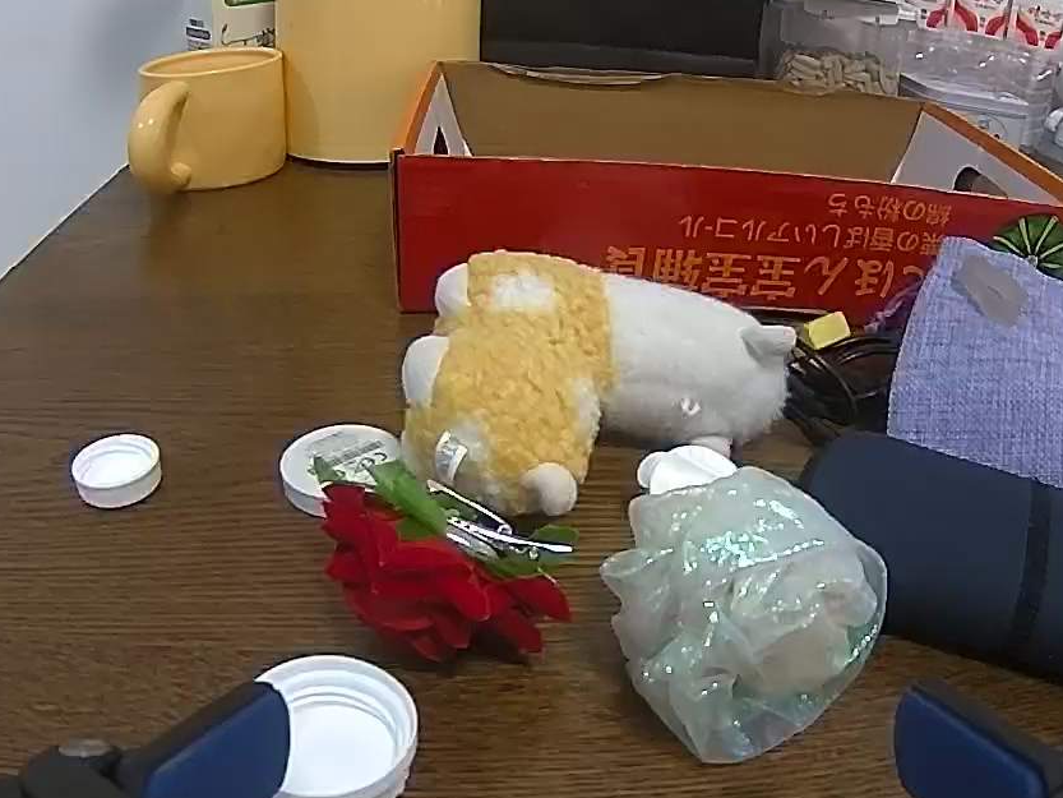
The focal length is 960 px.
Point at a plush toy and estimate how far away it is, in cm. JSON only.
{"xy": [576, 367], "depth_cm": 27.9}
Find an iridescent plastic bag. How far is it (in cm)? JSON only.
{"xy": [748, 605], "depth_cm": 19.4}
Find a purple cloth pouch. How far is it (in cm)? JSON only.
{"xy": [1035, 381], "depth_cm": 30.0}
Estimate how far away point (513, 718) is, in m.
0.222
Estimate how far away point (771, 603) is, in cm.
19.4
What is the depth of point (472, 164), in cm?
36.5
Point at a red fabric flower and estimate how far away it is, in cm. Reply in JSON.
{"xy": [434, 579], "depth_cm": 20.7}
